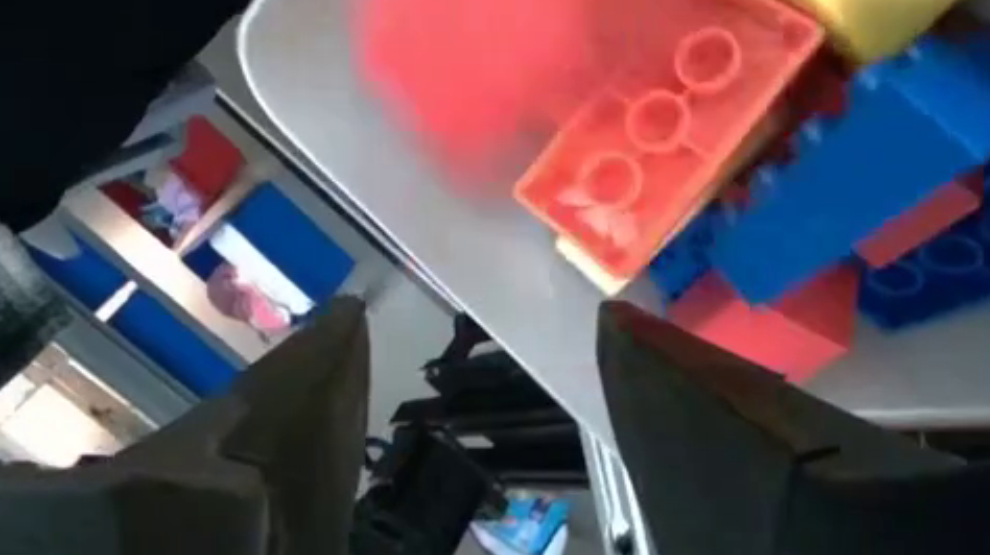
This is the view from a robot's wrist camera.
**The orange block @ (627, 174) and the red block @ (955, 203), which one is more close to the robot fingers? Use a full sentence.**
Between the orange block @ (627, 174) and the red block @ (955, 203), the closer to the fingers is the orange block.

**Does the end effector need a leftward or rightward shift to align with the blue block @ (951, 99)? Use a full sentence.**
The side of the gripper that the blue block @ (951, 99) is on is the right.

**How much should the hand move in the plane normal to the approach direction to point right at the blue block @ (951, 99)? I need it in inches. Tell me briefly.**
Go 3.2 inches to the right and 1.3 inches up.

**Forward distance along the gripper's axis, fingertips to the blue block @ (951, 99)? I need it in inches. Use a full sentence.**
The forward offset of the blue block @ (951, 99) from the gripper's fingertips along the tool axis is 0.9 inches.

